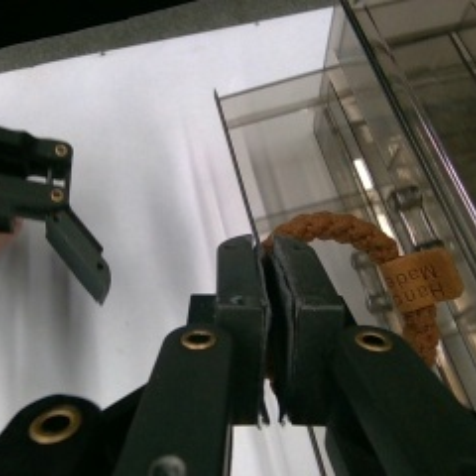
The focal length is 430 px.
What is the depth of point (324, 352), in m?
0.073
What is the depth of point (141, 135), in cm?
31.5
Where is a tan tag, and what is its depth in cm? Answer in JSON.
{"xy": [421, 274], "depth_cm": 8.9}
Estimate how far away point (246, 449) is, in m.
0.226
